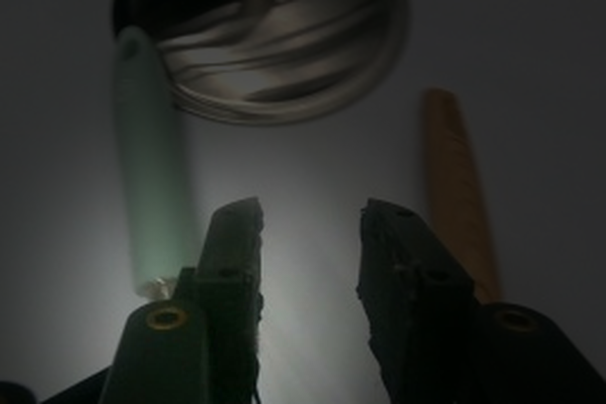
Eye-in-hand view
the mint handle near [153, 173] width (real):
1.1 inches
